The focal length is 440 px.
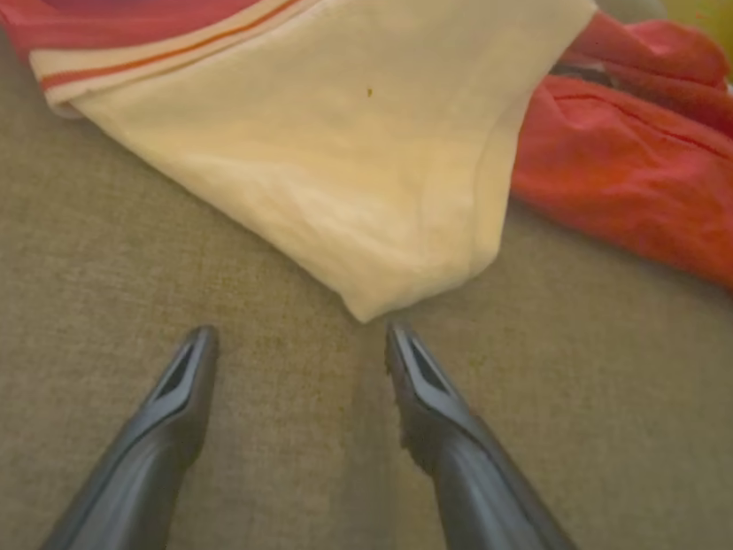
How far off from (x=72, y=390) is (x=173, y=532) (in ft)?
0.12

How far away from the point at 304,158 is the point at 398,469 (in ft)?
0.27

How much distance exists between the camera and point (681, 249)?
0.544ft

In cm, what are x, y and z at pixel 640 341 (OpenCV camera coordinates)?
(8.9, 2.2, 15.6)

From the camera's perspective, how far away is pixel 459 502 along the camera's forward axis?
0.229 ft

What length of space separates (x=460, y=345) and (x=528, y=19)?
0.314 feet

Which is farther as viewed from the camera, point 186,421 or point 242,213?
point 242,213

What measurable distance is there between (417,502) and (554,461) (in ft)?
0.14

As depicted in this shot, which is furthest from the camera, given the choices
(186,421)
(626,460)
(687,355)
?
(687,355)

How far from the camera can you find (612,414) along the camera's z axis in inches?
5.41

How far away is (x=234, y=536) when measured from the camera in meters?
0.08

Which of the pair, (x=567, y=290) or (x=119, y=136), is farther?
(x=567, y=290)

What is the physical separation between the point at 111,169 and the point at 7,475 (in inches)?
2.97

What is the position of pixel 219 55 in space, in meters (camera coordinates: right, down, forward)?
(-0.038, -0.058, 0.109)

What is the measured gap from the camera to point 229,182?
0.10 m

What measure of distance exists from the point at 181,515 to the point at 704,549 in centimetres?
14.4

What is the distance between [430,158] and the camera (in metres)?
0.12

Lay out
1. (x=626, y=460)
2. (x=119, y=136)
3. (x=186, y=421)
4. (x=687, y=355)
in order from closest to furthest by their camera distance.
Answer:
(x=186, y=421) → (x=119, y=136) → (x=626, y=460) → (x=687, y=355)

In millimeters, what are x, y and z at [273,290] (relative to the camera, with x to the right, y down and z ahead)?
(-24, 4, 110)

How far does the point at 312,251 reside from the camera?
0.343ft

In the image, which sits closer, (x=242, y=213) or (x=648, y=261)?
(x=242, y=213)

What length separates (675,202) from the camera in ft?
0.53

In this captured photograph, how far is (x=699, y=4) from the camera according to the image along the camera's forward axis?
632 millimetres
